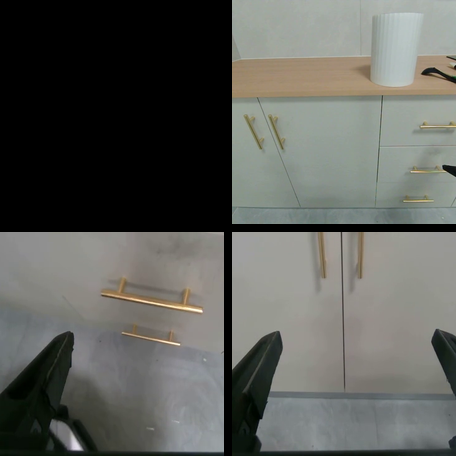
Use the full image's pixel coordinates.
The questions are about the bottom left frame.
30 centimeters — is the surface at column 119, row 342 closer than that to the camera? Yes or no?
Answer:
no
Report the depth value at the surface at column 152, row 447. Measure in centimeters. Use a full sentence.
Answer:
The z-distance from the camera to the surface at column 152, row 447 is 66.2 centimeters.
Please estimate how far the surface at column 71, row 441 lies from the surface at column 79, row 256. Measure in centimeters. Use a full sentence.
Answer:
The surface at column 71, row 441 and the surface at column 79, row 256 sit about 39.1 centimeters from each other.
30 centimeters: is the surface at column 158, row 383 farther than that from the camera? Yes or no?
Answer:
yes
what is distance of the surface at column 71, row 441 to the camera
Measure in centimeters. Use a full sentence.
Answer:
In this image, the depth of the surface at column 71, row 441 is roughly 47.6 centimeters.
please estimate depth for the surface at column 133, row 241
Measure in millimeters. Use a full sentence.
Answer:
The surface at column 133, row 241 lies at roughly 233 millimeters from the camera.
